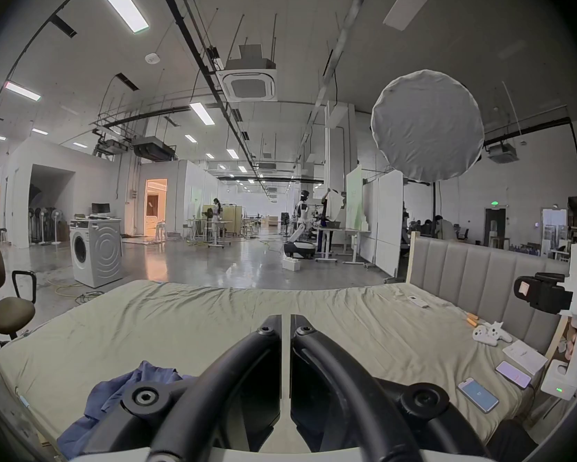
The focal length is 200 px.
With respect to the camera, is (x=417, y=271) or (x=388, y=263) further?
(x=388, y=263)

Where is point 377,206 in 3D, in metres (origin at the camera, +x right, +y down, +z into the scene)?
(1.716, -0.483, 3.570)

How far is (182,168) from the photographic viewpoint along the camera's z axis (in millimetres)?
6354

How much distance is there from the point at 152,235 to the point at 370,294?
7.460m

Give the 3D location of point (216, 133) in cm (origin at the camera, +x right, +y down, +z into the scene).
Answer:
(-283.7, -384.9, 685.2)

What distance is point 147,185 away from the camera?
6170 millimetres

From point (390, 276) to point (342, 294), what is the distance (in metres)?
2.399

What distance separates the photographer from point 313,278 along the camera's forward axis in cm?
300.9

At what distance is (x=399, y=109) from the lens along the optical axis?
1.015m

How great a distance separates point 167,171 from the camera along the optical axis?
6.311 meters

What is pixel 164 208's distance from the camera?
6.384 metres

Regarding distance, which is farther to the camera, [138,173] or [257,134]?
[257,134]

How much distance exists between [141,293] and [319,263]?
11.388 feet

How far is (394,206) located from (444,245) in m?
2.133

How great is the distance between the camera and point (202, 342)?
57.5 cm

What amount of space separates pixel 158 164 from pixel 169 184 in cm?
105.5

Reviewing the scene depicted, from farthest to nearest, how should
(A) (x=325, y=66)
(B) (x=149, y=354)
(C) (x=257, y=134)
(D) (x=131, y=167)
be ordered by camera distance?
1. (C) (x=257, y=134)
2. (D) (x=131, y=167)
3. (A) (x=325, y=66)
4. (B) (x=149, y=354)

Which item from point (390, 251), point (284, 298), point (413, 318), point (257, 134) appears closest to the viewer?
point (413, 318)

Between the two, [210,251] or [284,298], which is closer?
[284,298]

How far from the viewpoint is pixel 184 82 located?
4.326m

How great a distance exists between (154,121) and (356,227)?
7.689 metres

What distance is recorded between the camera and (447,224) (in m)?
3.084

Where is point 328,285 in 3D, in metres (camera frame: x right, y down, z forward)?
(0.559, 0.757, 2.629)
